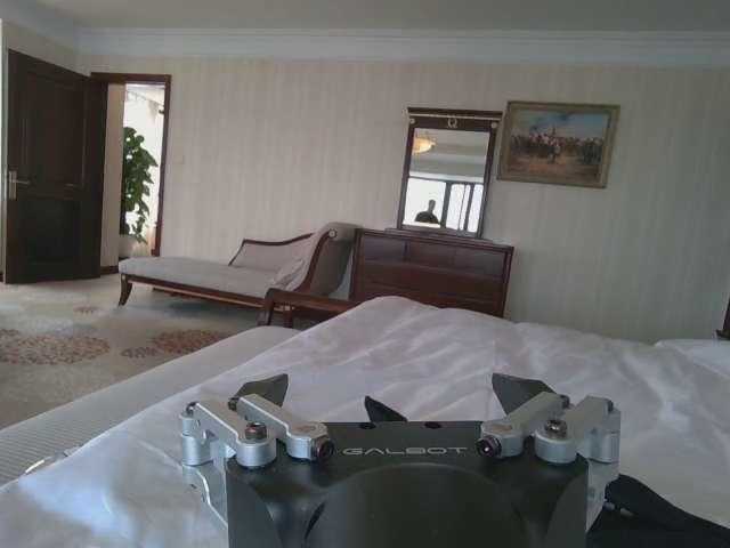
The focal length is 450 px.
The spot at [651, 45] and the T-shirt located at [662, 513] differ in depth, and the closer of them is the T-shirt located at [662, 513].
In terms of distance to the camera, between the spot at [201, 529] and the spot at [283, 48] the larger belongs to the spot at [283, 48].
By my estimate, the spot at [311, 21] is 3.53 m from the camera.
